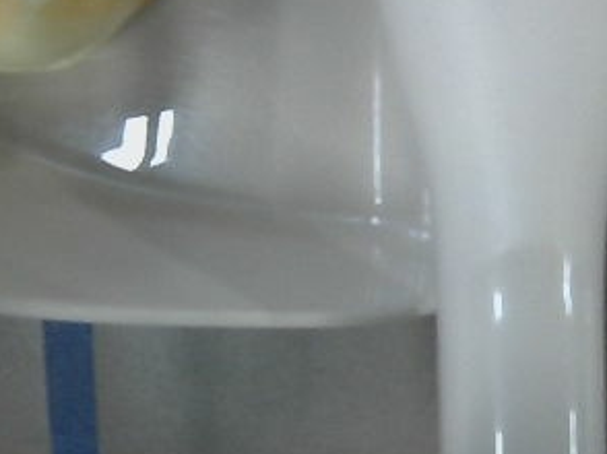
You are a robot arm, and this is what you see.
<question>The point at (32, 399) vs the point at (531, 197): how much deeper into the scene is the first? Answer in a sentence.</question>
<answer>Relative to the camera, the point at (32, 399) is deeper than the point at (531, 197) by 8.5 cm.</answer>
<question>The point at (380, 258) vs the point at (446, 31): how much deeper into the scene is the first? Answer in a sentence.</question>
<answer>Relative to the camera, the point at (380, 258) is deeper than the point at (446, 31) by 6.2 cm.</answer>
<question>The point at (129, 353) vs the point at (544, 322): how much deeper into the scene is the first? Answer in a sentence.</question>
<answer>Relative to the camera, the point at (129, 353) is deeper than the point at (544, 322) by 7.8 cm.</answer>
